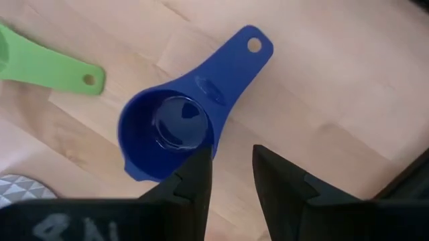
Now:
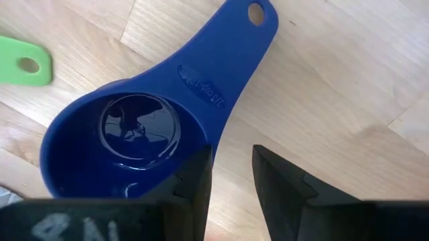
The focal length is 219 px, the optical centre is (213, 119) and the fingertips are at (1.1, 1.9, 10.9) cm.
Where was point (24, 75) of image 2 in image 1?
[85, 87]
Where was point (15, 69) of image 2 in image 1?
[80, 82]
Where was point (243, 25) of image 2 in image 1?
[244, 52]
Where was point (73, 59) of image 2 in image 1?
[119, 77]
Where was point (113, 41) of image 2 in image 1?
[151, 65]
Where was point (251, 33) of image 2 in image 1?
[249, 57]
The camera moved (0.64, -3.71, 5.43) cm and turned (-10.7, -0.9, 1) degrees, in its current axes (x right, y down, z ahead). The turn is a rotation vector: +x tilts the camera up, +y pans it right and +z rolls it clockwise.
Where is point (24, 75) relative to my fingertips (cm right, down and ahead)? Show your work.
Match in image 1: (85, 87)
Lens distortion: small
With the camera's turn undone = (85, 87) rotated by (10.7, 0.9, -1) degrees = (83, 46)
Disparity in x = 83 − 24 = 59 px
Pixels from centre = 83 − 213 = -130 px
Depth = (focal length × move right − pixels from centre × move ahead) / disparity = (219 × 0.64 − (-130) × 5.43) / 59 = (140.16 − (-705.9)) / 59 = 846.06 / 59 = 14.3 cm
Right of the camera ≈ -12.5 cm
Down from the camera ≈ -2.9 cm
Offset = (right, down, depth) − fingertips = (-12.5, -2.9, 14.3) − (1.1, 1.9, 10.9) = (-13.6, -4.8, 3.4) cm
Would the fingertips close on that exact spot? no
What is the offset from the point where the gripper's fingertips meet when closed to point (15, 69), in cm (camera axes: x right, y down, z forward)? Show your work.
Match in image 1: (80, 82)
Lens distortion: small
With the camera's turn undone = (80, 82) rotated by (10.7, 0.9, -1) degrees = (77, 41)
Disparity in x = 77 − 15 = 62 px
Pixels from centre = 77 − 213 = -136 px
Depth = (focal length × move right − pixels from centre × move ahead) / disparity = (219 × 0.64 − (-136) × 5.43) / 62 = (140.16 − (-738.48)) / 62 = 878.64 / 62 = 14.2 cm
Right of the camera ≈ -13.0 cm
Down from the camera ≈ -3.3 cm
Offset = (right, down, depth) − fingertips = (-13.0, -3.3, 14.2) − (1.1, 1.9, 10.9) = (-14.1, -5.2, 3.3) cm
Would the fingertips close on that exact spot? no
